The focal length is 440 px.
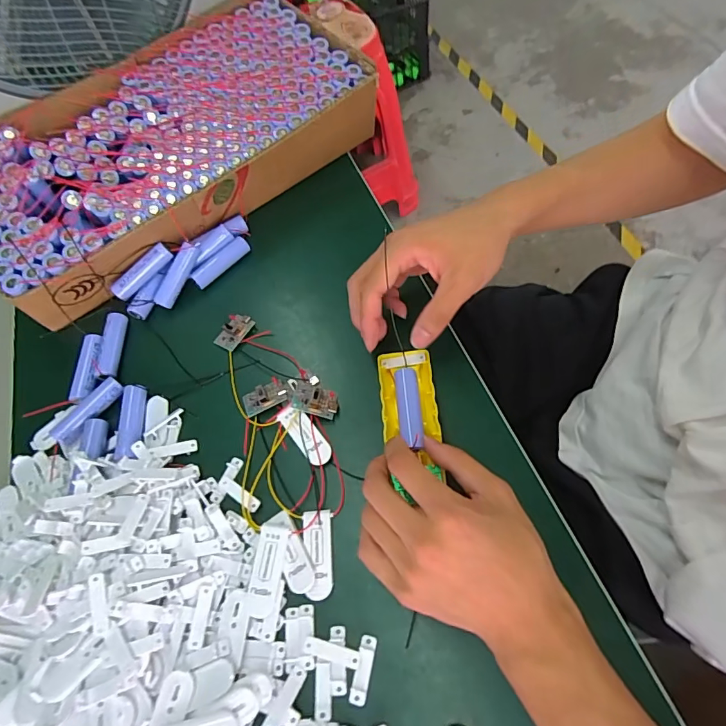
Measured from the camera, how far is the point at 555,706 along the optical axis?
0.226 meters

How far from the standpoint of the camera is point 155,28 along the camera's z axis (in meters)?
0.495

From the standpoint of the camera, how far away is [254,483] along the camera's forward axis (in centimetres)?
33.7

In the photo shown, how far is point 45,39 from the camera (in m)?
0.440

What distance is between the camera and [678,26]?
1605 millimetres

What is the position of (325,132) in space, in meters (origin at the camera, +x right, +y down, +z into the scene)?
(-0.039, -0.239, 0.462)

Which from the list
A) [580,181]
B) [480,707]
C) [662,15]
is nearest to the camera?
[480,707]

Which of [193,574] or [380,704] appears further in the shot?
[193,574]

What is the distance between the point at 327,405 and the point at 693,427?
28.4 centimetres

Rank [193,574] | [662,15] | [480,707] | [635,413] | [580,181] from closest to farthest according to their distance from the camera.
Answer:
1. [480,707]
2. [193,574]
3. [580,181]
4. [635,413]
5. [662,15]

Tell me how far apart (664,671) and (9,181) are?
0.979 m

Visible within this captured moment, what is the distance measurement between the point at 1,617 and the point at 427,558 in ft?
0.955

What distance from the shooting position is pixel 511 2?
186.2 centimetres

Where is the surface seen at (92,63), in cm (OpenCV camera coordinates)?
(-28.8, -31.9, 47.5)

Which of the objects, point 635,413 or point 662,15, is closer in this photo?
point 635,413

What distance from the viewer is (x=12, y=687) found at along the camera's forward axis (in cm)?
28.1

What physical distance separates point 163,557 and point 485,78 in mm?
1959

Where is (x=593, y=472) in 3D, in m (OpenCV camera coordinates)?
(0.217, 0.103, 0.414)

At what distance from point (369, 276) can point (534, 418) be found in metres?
0.245

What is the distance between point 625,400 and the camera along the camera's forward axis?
40.5 centimetres

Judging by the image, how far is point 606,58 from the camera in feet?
5.301

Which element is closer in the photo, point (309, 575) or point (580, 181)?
point (309, 575)

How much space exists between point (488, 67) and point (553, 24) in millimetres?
308
